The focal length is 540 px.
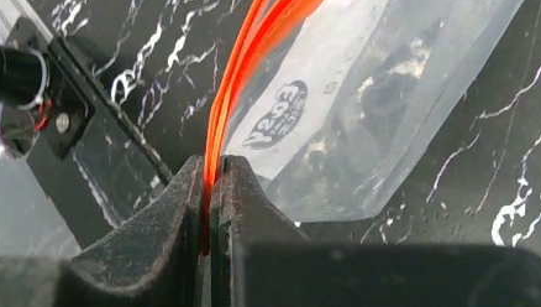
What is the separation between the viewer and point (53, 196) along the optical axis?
56.1 cm

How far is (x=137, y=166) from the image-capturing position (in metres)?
0.49

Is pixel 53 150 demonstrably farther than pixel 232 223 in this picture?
Yes

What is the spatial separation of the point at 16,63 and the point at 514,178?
1.524ft

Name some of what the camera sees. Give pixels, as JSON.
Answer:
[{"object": "bag", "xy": [410, 47]}]

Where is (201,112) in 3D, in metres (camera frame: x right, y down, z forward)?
(-0.059, -0.036, 0.454)

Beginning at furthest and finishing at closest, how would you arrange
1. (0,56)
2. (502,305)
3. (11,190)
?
(11,190)
(0,56)
(502,305)

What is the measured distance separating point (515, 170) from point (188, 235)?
0.902ft

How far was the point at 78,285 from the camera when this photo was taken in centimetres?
3.3

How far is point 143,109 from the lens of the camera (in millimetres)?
494

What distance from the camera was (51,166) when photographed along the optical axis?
0.57 meters

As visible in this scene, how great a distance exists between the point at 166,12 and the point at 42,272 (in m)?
0.48

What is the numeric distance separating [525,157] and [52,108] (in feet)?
1.51

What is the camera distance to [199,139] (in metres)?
0.45

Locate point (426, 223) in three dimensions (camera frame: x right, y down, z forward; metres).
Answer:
(0.096, 0.042, 0.343)

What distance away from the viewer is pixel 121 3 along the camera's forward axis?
52.7cm

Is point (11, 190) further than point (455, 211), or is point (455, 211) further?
point (11, 190)

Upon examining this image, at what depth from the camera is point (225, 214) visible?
0.326 feet
